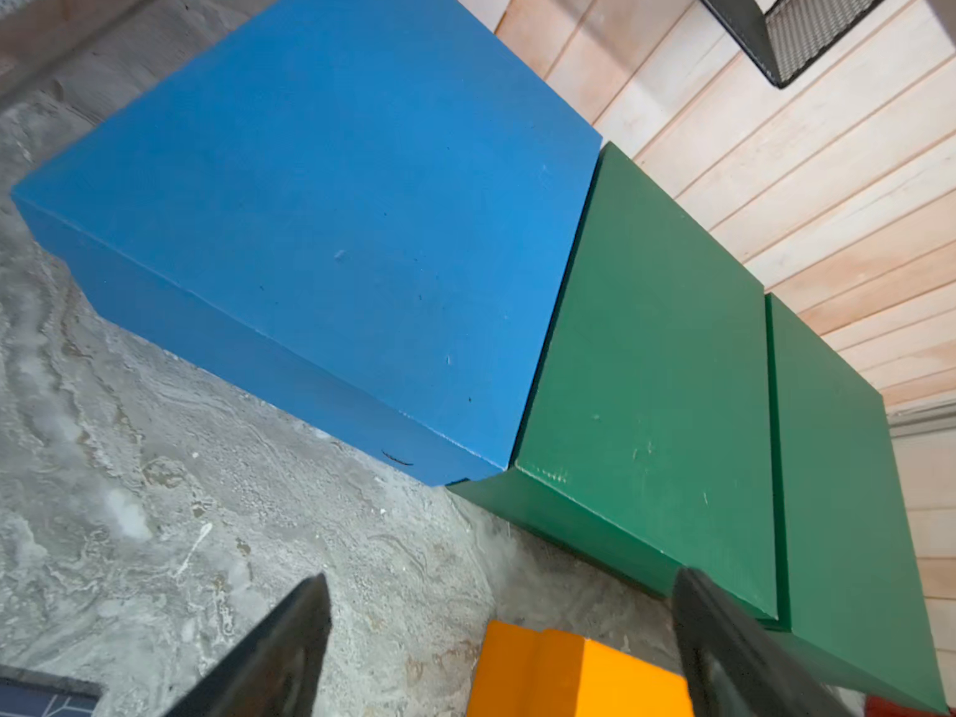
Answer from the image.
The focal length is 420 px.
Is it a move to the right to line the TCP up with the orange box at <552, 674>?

Yes

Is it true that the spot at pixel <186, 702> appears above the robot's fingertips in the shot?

No

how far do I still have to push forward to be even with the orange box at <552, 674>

7.3 cm

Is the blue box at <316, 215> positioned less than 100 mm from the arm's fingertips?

No

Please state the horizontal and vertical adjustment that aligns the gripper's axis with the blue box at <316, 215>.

10.2 cm to the left / 4.7 cm up

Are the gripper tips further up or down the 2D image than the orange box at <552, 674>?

Up

